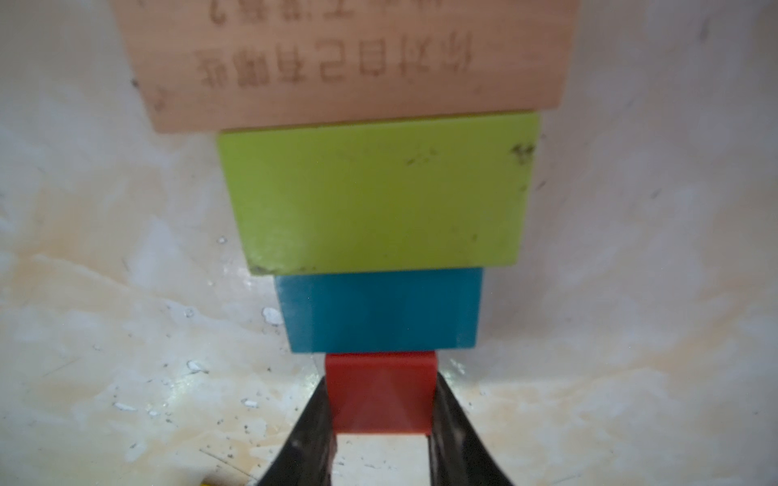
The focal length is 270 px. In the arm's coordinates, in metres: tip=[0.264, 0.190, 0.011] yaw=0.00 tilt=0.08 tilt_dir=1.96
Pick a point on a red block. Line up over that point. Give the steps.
Red block: at (381, 399)
Where the gripper would land: (382, 390)
Offset right in the image: about 0.000 m
Offset up in the image: about 0.013 m (measured in the arm's xy plane; from this camera angle, the point appears below the landing spot)
Image right, in the arm's axes = (cos(yaw), sin(yaw)) = (cos(0.00), sin(0.00)) = (1.000, 0.000)
Image up, in the arm's axes = (-sin(yaw), cos(yaw)) = (0.000, 1.000)
Move = offset right * image right + offset up * image up = 0.000 * (1.000, 0.000) + 0.013 * (0.000, 1.000) = (0.000, 0.013) m
Target = tip + move = (0.264, 0.190) + (0.000, 0.013) = (0.264, 0.203) m
Distance to move = sqrt(0.000^2 + 0.013^2) = 0.013 m
Lined up before the move (within 0.02 m)? 0.013 < 0.02, so yes
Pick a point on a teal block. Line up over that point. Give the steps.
Teal block: at (379, 311)
Where the gripper would land: (382, 390)
Offset right in the image: about -0.001 m
Offset up in the image: about 0.041 m
Image right, in the arm's axes = (cos(yaw), sin(yaw)) = (cos(0.00), sin(0.00)) = (1.000, 0.000)
Image up, in the arm's axes = (-sin(yaw), cos(yaw)) = (0.000, 1.000)
Move = offset right * image right + offset up * image up = -0.001 * (1.000, 0.000) + 0.041 * (0.000, 1.000) = (-0.001, 0.041) m
Target = tip + move = (0.264, 0.190) + (-0.001, 0.041) = (0.263, 0.231) m
Distance to move = sqrt((-0.001)^2 + 0.041^2) = 0.041 m
Lined up before the move (within 0.02 m)? 0.041 >= 0.02, so no
